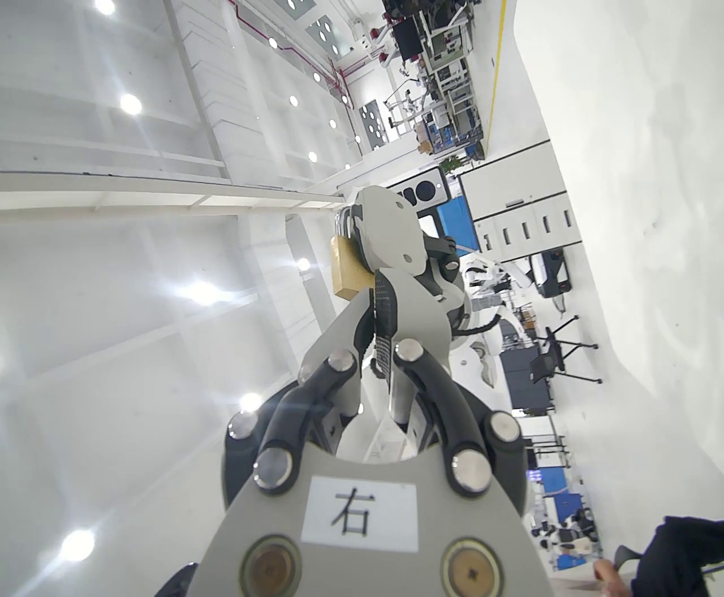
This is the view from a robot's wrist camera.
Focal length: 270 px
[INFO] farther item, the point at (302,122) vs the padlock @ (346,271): The point at (302,122).
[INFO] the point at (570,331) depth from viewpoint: 10.8 ft.
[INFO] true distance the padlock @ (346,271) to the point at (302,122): 23.9 ft.
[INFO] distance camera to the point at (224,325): 11.7 ft.
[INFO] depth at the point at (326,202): 17.9 ft.
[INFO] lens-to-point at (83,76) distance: 9.0 ft.
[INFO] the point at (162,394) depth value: 9.2 ft.
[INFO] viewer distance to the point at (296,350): 13.7 ft.
